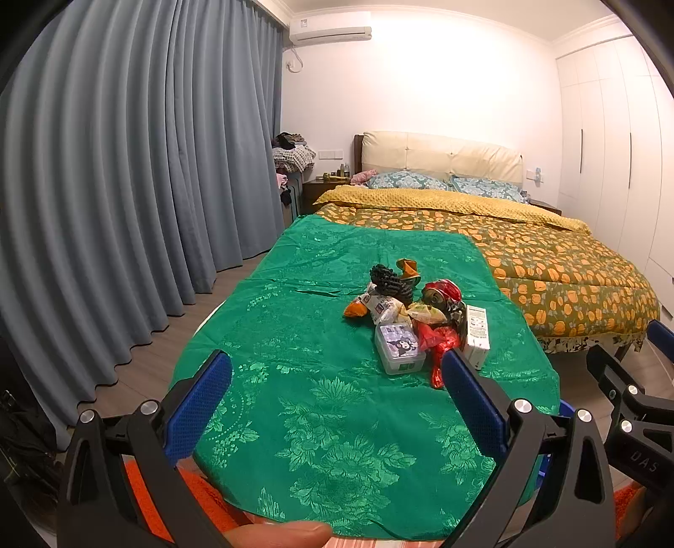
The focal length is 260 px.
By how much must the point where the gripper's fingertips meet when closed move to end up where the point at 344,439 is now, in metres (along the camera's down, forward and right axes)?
(0.154, 0.140, 0.010)

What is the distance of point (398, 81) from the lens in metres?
1.942

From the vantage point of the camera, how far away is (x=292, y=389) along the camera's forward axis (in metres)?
0.342

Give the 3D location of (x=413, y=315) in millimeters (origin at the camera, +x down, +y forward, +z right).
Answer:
(55, 410, 125)

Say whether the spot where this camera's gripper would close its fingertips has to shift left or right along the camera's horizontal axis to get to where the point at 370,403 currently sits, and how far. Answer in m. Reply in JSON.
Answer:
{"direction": "right", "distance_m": 0.045}

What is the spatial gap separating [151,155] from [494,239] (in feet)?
5.407

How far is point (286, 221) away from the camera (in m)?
2.315

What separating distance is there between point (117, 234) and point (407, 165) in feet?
7.509

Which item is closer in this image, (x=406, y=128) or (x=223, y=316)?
(x=223, y=316)

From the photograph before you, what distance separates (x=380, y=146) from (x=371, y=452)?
246.4cm

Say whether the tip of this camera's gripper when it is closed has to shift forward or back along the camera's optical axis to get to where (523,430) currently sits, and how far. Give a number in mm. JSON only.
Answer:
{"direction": "back", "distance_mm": 79}

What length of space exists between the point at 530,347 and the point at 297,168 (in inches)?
92.40

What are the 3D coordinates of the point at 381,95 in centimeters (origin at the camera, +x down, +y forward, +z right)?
(-185.6, 205.4, 44.3)

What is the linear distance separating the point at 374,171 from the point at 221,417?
91.96 inches

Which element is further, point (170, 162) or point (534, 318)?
point (170, 162)

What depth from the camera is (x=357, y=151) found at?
2.344m

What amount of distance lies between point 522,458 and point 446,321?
0.405m

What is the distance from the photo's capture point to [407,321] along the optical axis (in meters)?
0.443

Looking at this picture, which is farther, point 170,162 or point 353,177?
point 353,177

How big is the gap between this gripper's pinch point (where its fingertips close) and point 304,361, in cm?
28.1

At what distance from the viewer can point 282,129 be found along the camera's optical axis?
2.451 meters

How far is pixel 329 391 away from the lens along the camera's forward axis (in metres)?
0.339

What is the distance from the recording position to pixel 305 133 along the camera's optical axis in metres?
2.428

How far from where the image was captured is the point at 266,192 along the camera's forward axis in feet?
6.320

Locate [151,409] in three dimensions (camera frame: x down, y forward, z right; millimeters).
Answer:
(42, 62, -61)

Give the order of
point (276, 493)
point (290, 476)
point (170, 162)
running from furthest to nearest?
point (170, 162) → point (290, 476) → point (276, 493)

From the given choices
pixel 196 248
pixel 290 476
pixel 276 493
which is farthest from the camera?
pixel 196 248
